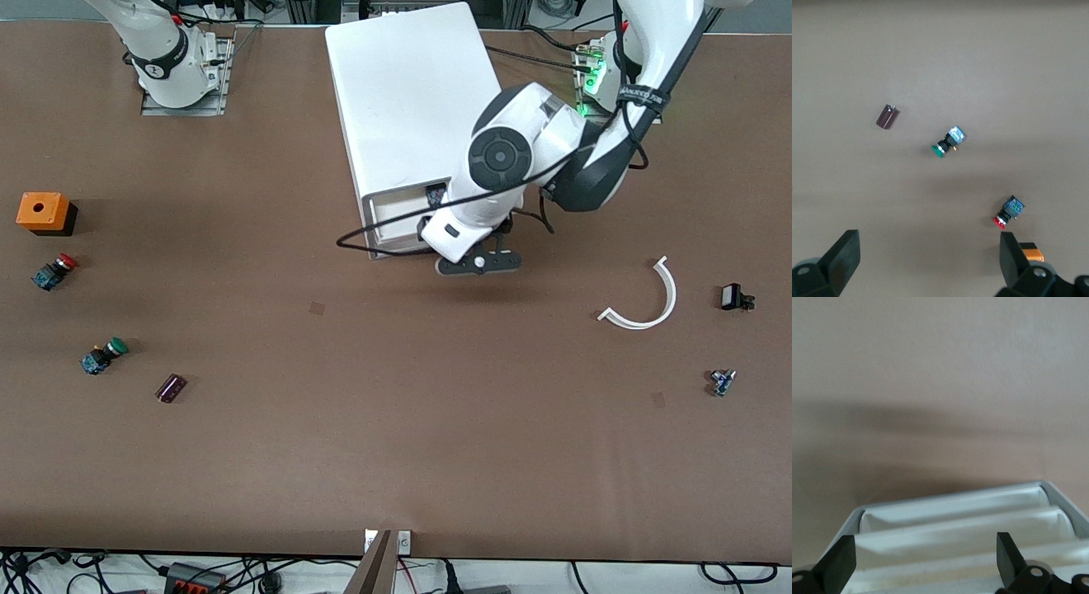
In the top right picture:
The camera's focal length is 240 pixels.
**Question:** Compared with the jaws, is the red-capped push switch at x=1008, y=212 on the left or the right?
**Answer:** right

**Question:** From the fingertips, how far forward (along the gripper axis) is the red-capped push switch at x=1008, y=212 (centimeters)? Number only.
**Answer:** 38.5

